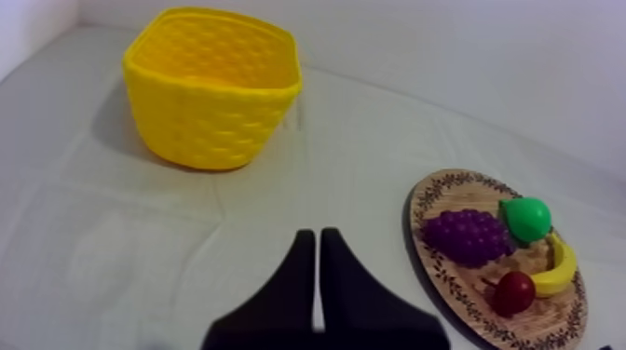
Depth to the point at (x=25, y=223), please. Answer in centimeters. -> 27.7 centimeters
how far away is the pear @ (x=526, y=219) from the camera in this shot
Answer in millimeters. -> 453 millimeters
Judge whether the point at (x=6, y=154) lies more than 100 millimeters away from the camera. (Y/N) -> Y
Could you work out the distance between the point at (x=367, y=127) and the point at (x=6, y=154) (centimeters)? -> 54.5 centimeters
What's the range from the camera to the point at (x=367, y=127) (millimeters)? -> 594 millimeters
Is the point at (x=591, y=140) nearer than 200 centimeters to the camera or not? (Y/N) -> Y
